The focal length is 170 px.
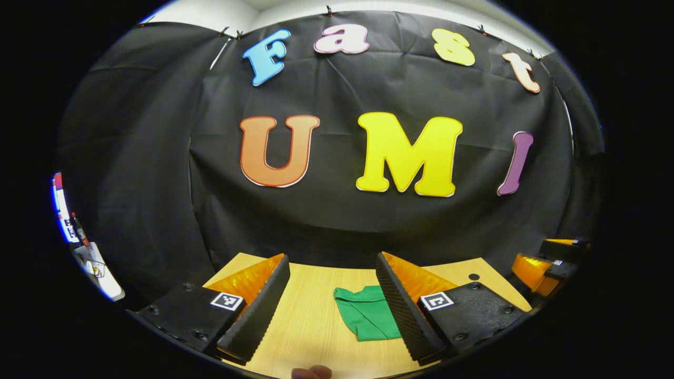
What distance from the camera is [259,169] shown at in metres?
0.47

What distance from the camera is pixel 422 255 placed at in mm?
504

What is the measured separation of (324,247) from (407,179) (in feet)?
1.12

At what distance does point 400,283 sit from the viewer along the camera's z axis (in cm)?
9.4

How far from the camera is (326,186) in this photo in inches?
18.05

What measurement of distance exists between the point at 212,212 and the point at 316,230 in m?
0.40

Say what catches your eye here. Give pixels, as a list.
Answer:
- tabletop (310,326)

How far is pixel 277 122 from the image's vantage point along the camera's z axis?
0.45m

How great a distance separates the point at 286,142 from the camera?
0.45m

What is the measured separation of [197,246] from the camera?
500mm

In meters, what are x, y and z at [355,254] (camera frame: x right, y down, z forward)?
(0.060, 0.231, 0.514)

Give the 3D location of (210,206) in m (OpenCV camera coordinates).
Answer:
(-0.470, 0.059, 0.499)

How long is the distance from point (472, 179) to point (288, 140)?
23.48 inches

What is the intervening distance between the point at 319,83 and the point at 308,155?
266 millimetres

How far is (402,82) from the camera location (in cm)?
37.6
